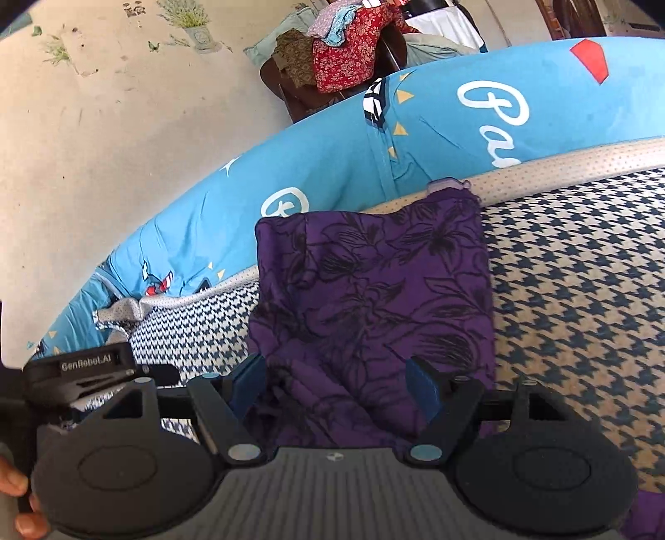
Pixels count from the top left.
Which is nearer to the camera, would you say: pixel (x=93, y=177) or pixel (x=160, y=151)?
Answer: The nearer one is pixel (x=93, y=177).
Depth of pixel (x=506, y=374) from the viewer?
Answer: Estimated at 7.5 inches.
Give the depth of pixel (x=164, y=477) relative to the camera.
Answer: Roughly 1.7 inches.
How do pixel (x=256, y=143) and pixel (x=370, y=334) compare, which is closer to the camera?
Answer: Looks like pixel (x=370, y=334).
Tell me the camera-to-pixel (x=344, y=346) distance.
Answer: Estimated at 9.3 inches.
